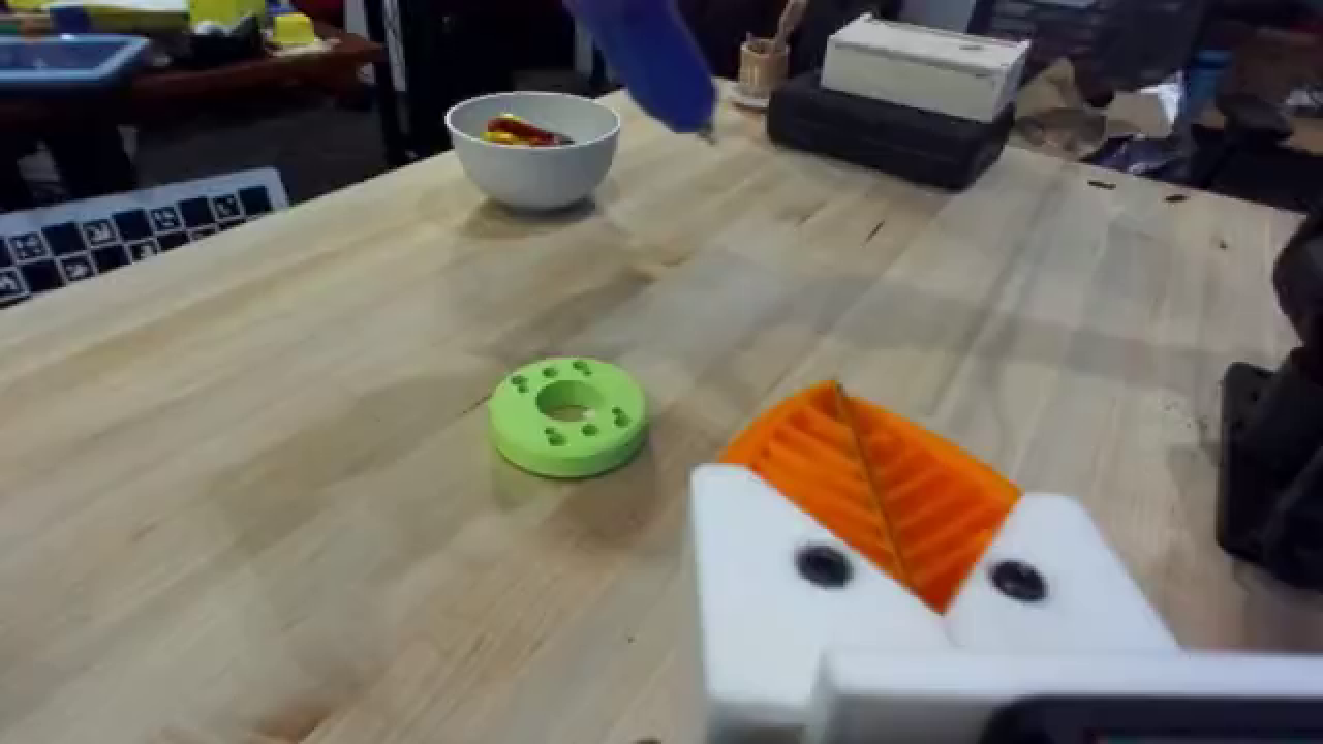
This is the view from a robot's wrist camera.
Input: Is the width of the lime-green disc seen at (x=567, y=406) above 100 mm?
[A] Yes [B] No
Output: B
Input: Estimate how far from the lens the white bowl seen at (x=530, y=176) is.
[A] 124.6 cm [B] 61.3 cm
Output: B
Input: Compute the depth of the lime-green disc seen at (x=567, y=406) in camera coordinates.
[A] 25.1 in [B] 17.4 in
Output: B
